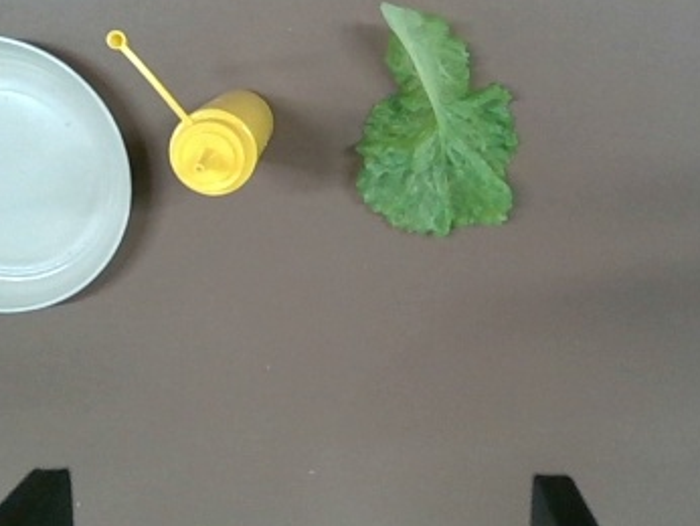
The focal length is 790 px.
Seen from the wrist camera, should the robot steer its gripper right or left to retreat from the yellow squeeze bottle at pixel 219,144?
right

Suppose someone nudged the yellow squeeze bottle at pixel 219,144 farther from the gripper. In the camera's view, would it shift right or left?
left

